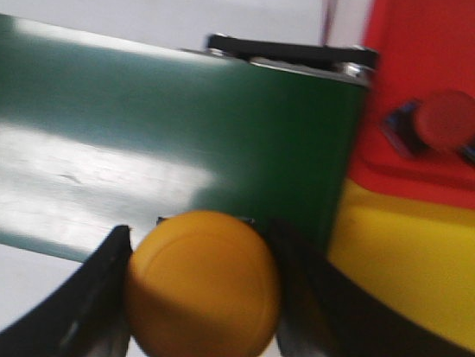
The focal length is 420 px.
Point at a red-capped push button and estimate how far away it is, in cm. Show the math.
Position in the image: (445, 117)
Opposite edges: (443, 92), (443, 149)
Size in the image = 149 − 92 = 57 px
True size ≈ 3.5 cm
Depth = focal length × true size / size in the image = 420 × 3.5 / 57 = 25.8 cm
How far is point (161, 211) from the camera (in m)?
0.271
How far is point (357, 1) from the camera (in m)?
0.356
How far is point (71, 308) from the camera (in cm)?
7.5
